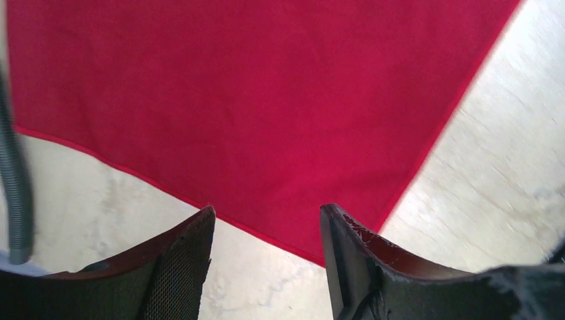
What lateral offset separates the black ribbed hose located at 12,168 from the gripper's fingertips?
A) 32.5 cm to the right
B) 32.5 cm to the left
B

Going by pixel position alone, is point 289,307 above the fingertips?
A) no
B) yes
A

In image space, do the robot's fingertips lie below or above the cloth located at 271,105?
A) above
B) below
B

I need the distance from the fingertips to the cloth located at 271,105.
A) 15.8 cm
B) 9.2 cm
A

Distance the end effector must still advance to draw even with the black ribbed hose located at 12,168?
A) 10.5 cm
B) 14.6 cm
B

